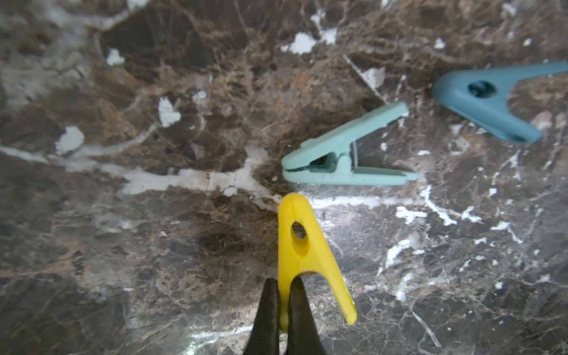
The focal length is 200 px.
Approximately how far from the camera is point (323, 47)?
0.285 feet

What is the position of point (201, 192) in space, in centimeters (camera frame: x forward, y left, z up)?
(9.1, 3.7, -0.6)

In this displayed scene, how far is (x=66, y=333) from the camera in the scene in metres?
0.095

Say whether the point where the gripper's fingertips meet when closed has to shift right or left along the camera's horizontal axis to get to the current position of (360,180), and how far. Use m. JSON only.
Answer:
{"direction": "right", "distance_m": 0.035}

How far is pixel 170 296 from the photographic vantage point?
3.93 inches

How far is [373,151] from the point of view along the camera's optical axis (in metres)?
0.101

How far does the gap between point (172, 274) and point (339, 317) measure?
0.320 feet

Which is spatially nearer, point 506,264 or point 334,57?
point 334,57

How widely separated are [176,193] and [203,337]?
0.077m

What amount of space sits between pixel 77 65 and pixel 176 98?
35mm

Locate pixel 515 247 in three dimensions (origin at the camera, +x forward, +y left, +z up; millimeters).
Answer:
(132, -156, -44)

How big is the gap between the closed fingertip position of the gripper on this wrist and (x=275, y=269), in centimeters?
1.2

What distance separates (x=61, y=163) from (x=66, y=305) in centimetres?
6.4

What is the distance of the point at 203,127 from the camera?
0.086 meters

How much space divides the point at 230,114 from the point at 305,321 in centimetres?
8.0

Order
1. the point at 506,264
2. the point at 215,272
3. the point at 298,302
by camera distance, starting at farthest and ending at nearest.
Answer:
the point at 506,264, the point at 215,272, the point at 298,302

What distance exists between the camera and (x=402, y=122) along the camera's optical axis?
3.94 inches

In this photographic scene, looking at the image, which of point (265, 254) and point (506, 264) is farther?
point (506, 264)

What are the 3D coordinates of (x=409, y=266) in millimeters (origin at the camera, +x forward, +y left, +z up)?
(121, -78, -50)

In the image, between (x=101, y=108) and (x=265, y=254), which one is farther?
(x=265, y=254)

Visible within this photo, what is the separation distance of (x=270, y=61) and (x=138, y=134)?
0.204ft

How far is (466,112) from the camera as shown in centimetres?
9.5

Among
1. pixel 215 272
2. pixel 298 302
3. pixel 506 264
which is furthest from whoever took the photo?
pixel 506 264

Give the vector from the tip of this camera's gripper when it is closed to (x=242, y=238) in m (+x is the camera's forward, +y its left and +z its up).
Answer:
(0.004, 0.019, 0.022)

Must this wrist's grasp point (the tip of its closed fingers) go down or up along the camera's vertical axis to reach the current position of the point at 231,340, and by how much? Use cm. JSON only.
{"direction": "down", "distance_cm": 3.5}

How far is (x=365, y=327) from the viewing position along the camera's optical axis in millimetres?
125

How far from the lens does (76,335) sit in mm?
96
